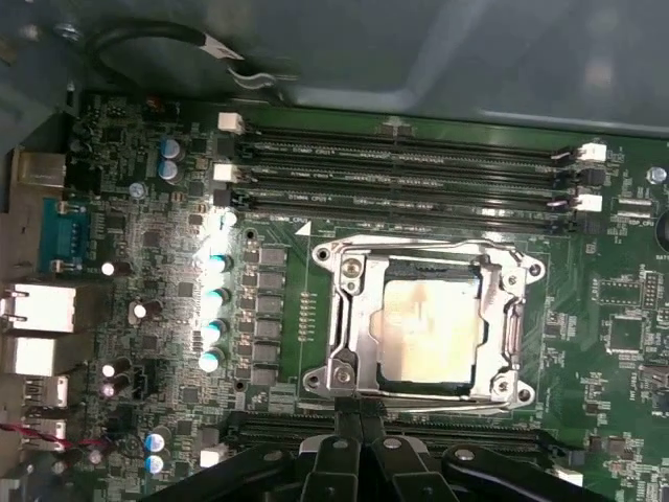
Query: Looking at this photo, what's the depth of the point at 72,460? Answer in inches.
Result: 7.0in
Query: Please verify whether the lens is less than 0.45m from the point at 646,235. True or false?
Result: True
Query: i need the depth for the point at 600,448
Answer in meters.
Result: 0.188m
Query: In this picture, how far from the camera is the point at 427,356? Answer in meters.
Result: 0.177m
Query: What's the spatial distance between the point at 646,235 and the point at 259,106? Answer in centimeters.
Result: 18.5cm
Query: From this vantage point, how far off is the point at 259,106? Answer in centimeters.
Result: 18.1cm
